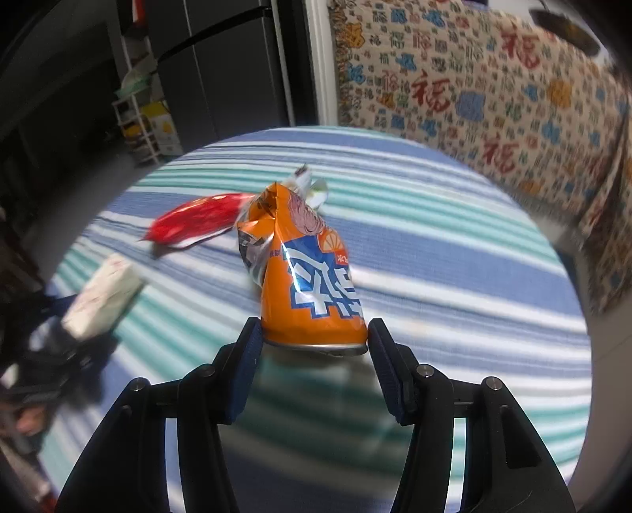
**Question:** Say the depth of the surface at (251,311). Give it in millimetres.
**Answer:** 156 mm.

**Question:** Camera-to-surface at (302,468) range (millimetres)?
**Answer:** 92 mm.

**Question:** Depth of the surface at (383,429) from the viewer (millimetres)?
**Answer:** 103 mm.

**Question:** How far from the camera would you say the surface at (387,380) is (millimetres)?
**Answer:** 78 mm.

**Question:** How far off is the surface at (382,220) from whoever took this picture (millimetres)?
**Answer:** 203 mm.

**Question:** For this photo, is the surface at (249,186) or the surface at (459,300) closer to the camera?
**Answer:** The surface at (459,300).

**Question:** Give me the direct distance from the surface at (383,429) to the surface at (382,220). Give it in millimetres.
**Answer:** 161 mm.

